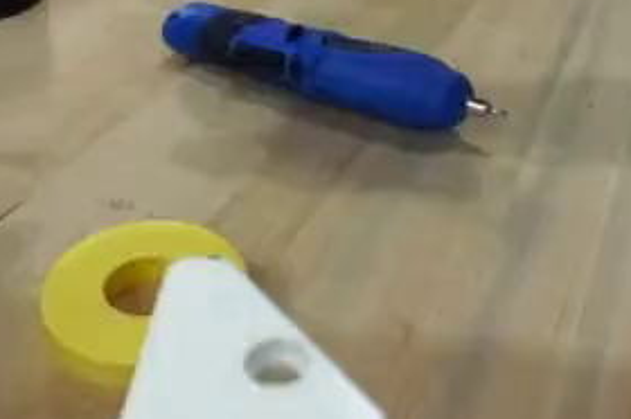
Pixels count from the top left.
The z-distance from the camera to the screwdriver seen at (359, 75) is 490 millimeters.
Measured across, the screwdriver seen at (359, 75) comes to 43 millimeters.
The overall length of the screwdriver seen at (359, 75) works out to 224 millimeters.
